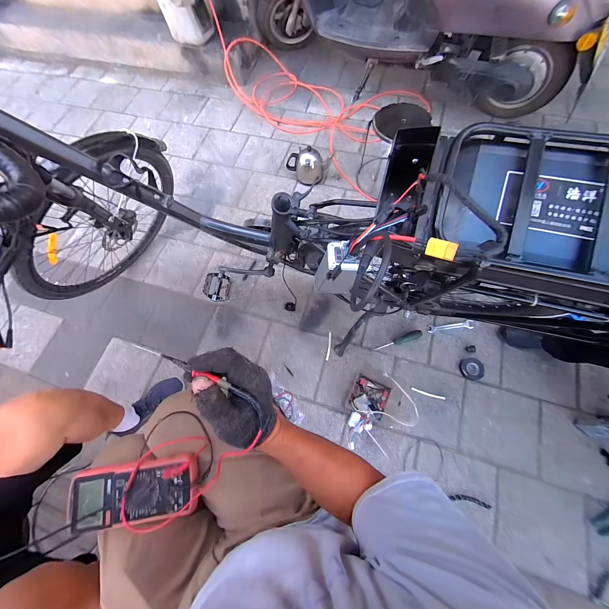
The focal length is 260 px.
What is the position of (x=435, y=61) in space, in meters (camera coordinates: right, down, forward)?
(0.597, -1.102, 1.176)

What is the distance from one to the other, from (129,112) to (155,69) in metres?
0.389

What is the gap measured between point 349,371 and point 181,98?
1.883 m

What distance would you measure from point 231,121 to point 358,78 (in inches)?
30.31

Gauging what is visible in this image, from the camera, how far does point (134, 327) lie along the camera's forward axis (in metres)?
1.079

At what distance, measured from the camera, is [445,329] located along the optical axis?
98.9 centimetres

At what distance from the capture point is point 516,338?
0.900 metres

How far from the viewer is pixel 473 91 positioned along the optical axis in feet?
3.824

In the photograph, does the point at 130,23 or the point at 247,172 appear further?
the point at 130,23

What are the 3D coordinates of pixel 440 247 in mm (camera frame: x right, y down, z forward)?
(123, -52, 235)

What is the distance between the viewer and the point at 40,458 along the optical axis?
21.36 inches

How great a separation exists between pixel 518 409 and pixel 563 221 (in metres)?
0.861

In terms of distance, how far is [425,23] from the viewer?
105.9cm

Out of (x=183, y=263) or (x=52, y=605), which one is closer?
(x=52, y=605)

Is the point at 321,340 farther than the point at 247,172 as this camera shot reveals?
No

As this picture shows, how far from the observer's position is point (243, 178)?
134.9 centimetres

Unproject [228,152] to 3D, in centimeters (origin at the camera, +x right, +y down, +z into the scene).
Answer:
(-41.3, -82.3, 140.3)

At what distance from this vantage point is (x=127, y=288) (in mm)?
1132

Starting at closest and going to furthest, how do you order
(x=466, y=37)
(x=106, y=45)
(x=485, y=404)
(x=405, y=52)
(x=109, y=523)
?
(x=109, y=523) < (x=485, y=404) < (x=466, y=37) < (x=405, y=52) < (x=106, y=45)

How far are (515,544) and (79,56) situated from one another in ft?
10.593

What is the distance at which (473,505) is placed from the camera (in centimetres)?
79.6

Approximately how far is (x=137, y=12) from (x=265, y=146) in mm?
1137

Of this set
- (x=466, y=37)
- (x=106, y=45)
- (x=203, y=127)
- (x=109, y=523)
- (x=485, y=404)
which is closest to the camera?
(x=109, y=523)
